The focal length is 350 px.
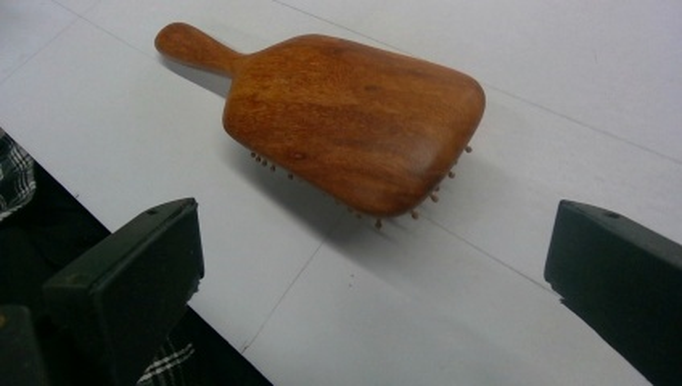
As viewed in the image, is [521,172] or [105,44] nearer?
[521,172]

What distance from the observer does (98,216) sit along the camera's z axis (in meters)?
0.21

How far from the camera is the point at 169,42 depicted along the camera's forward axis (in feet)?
0.80

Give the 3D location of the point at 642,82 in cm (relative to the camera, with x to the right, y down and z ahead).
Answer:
(16.9, -6.2, 19.4)

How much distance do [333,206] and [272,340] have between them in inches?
2.94

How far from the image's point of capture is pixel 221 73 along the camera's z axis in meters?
0.22

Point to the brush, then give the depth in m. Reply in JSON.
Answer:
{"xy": [346, 121], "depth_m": 0.154}

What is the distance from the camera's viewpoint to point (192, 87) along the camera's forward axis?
0.810 ft

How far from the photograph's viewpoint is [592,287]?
0.08 metres

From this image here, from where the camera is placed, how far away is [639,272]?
0.07m

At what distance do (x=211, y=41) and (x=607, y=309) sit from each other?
24.7 cm

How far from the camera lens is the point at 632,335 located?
0.234 ft

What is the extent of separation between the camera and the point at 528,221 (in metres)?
0.17

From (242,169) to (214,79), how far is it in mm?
80

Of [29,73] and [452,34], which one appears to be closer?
[452,34]

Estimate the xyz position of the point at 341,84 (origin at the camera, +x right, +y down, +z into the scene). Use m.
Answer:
(0.001, -0.052, 0.165)

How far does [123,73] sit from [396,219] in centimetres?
23.6

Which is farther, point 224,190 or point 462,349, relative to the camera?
point 224,190
